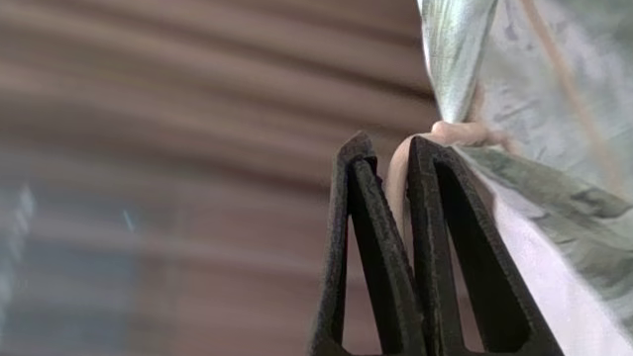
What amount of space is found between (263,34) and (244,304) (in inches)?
24.74

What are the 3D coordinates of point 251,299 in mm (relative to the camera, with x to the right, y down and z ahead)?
(-149, 278, 1472)

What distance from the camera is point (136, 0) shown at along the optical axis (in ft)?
4.745

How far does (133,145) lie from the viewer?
1.448m

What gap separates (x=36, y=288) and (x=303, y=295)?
0.574 meters

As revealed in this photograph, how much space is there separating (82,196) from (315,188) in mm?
520

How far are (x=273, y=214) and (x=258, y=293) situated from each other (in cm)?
18.8

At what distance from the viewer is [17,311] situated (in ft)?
4.471

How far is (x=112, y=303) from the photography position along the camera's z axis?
1.404 metres

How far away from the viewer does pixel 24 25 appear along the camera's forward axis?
55.13 inches

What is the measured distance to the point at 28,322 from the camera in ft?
4.472

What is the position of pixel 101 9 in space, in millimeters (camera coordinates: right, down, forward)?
(-471, -371, 1431)

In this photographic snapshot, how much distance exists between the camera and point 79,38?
142.2 centimetres

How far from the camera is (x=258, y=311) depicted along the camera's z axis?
146.8cm

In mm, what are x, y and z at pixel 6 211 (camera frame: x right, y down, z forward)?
(-656, 71, 1386)

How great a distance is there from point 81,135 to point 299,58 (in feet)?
1.680

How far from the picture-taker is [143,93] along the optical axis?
145.3 centimetres

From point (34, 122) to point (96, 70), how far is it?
0.171 meters
